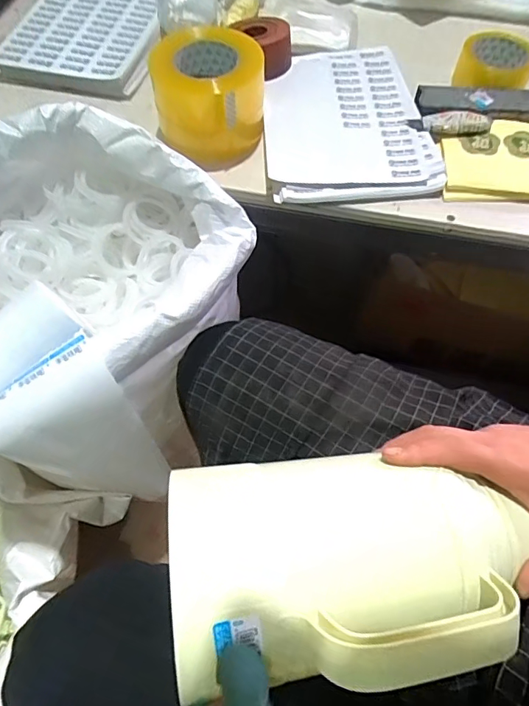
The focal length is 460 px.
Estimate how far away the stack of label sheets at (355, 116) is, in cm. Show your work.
Edges: (264, 151), (441, 151)
Actual size: about 24.2 cm
Apparent size = 441 - 264 = 177 px
Distance = focal length * actual size / apparent size = 460 * 24.2 / 177 = 62.9 cm
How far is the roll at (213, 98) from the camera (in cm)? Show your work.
Edges: (210, 25), (210, 170)
Actual size: about 18.7 cm
Apparent size = 170 - 25 = 145 px
Distance = focal length * actual size / apparent size = 460 * 18.7 / 145 = 59.3 cm
